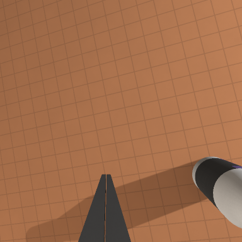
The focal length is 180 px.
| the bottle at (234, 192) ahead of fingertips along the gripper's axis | 1 cm. |
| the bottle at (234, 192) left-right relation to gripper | Right. |
